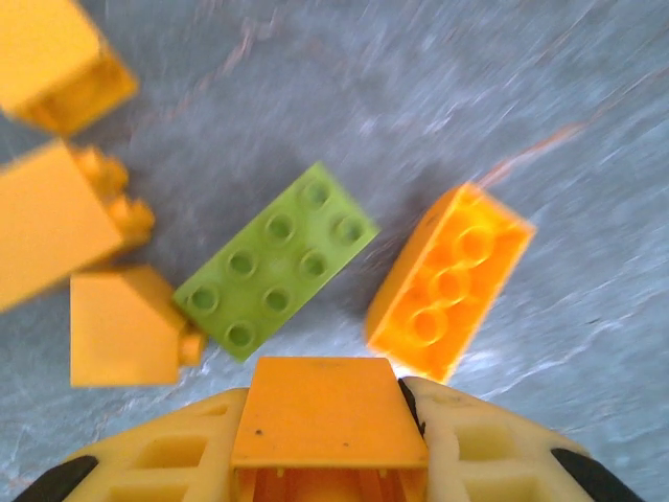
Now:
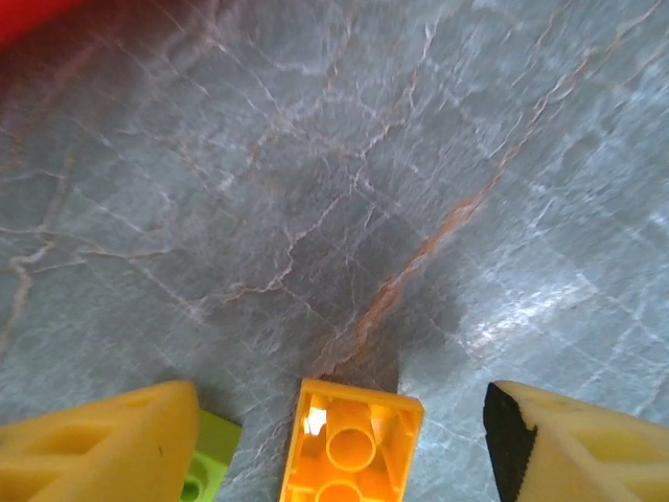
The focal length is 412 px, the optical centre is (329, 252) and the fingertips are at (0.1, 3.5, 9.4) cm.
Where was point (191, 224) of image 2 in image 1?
[391, 60]
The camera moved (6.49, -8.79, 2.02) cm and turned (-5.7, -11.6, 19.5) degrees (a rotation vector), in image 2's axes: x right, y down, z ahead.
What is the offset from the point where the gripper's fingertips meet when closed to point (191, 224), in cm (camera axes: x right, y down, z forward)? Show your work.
Match in image 1: (391, 60)
Lens distortion: small
With the camera's turn undone = (391, 60) rotated by (5.7, 11.6, -19.5) degrees = (401, -26)
Shift in y = -26 - 224 = -250 px
Pixels from centre = -26 - 252 = -278 px
Depth = (focal length * move down - pixels from centre * move ahead) / shift = (412 * (-8.79) - (-278) * 2.02) / (-250) = (-3621.48 - (-561.56)) / (-250) = -3059.92 / (-250) = 12.2 cm
Right of the camera = (x - centre x) * depth / focal length = (191 - 329) * 12.2 / 412 = -4.1 cm
Down from the camera = (y - centre y) * depth / focal length = (224 - 252) * 12.2 / 412 = -0.8 cm
From the fingertips = (right, down, depth) - fingertips = (-4.1, -0.8, 12.2) - (0.1, 3.5, 9.4) = (-4.2, -4.3, 2.8) cm
Between the fingers? no
